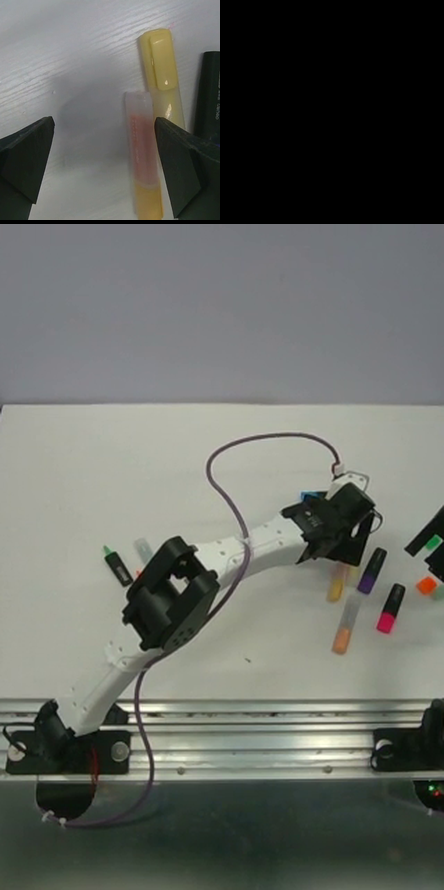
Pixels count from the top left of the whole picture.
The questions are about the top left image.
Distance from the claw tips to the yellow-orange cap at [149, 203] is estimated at 7.9 centimeters.
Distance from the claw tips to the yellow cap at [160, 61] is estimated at 5.8 centimeters.
